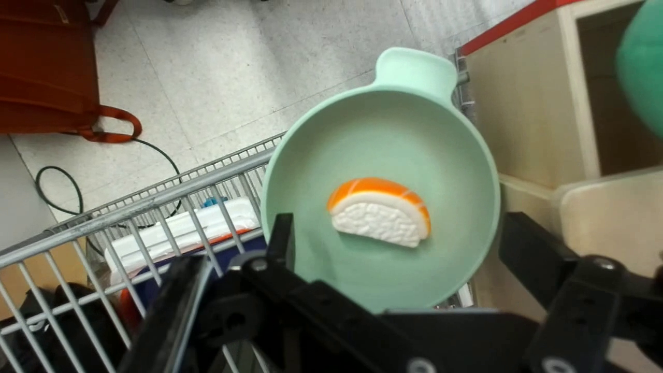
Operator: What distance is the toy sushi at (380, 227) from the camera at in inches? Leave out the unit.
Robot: 8.3
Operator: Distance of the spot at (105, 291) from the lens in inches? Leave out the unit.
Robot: 10.1
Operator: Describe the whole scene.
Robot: A pale green bowl with a tab handle has an orange and white toy sushi in it, with black gripper jaws in front. Around it are a wire basket with some items inside, pale wooden furniture and a light tiled floor. A reddish-brown bag and a black cable are also on the floor.
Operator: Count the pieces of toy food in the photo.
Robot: There is one piece of toy food.
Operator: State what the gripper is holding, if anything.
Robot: Nothing; its jaws look open
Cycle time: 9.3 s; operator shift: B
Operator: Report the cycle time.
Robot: 9.3 s
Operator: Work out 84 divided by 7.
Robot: 12
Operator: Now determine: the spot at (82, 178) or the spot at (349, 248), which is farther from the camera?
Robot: spot at (82, 178)
